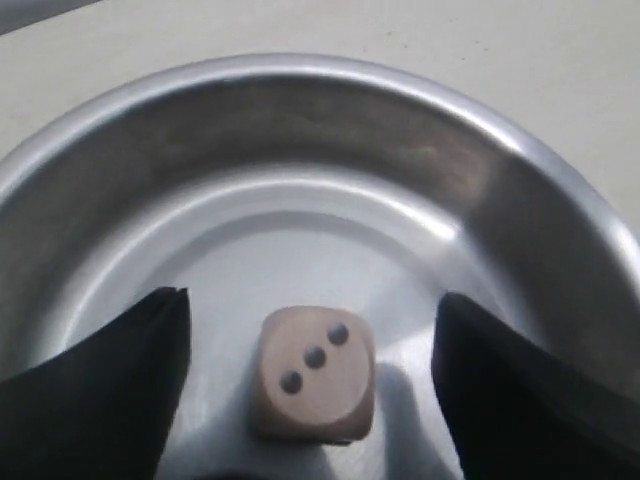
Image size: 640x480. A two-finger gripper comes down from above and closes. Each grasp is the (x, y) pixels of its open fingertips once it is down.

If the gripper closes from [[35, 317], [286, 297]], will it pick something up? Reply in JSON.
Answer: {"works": false, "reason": "finger_hits_object"}

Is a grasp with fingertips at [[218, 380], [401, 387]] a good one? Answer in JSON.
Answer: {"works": true}

